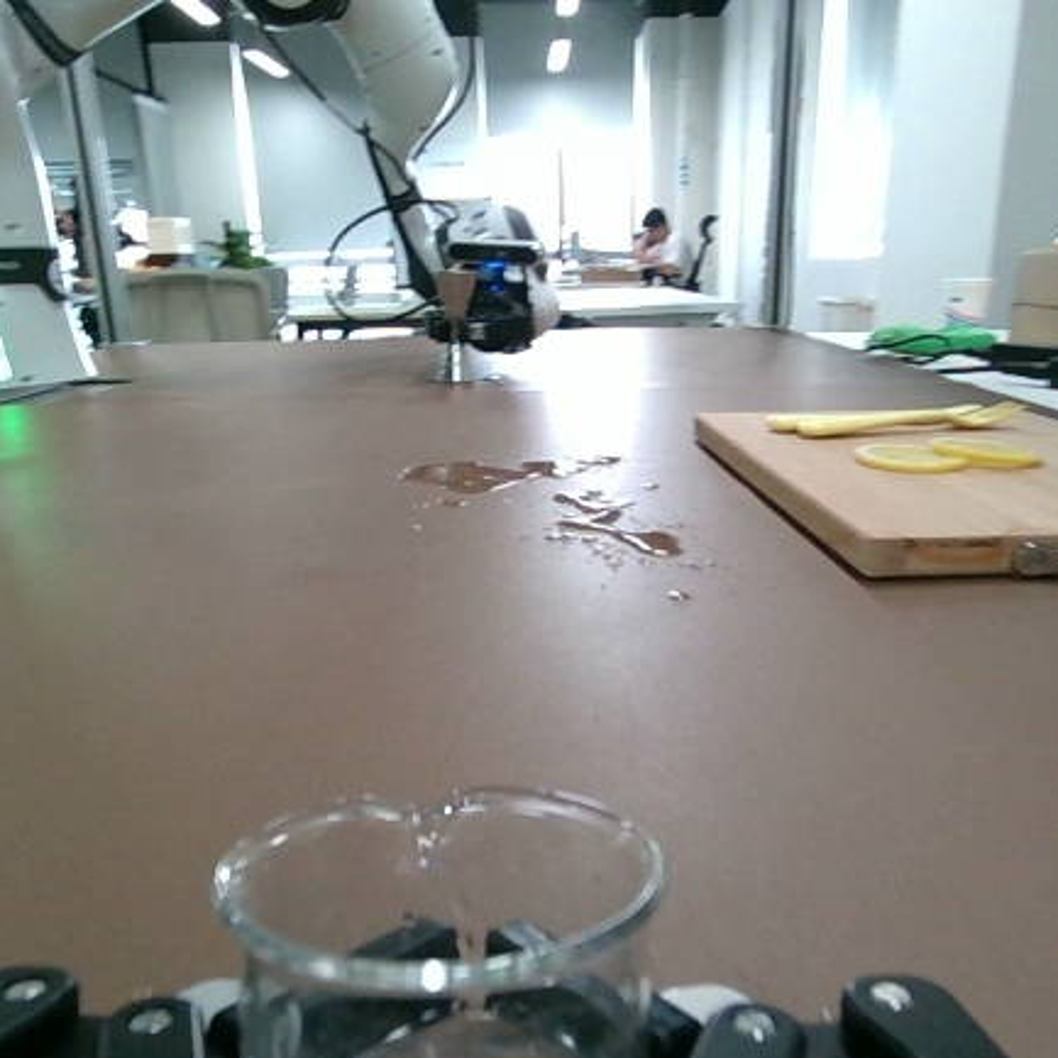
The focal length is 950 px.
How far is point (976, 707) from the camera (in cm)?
27.1
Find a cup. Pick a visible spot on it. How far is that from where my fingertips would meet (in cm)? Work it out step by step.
Where the fingertips would meet: at (486, 934), depth ≈ 16.4 cm
Cup: at (448, 1000), depth ≈ 10.3 cm
Forward = object depth - fingertip depth = 10.3 - 16.4 = -6.1 cm
Right of the fingertips ≈ 0.0 cm
Down from the fingertips ≈ -1.5 cm
Total distance = √(forward² + right² + down²) = √((-6.1)² + 0.0² + (-1.5)²) = 6.3 cm
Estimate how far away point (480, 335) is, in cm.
98.4
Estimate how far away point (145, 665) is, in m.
0.31
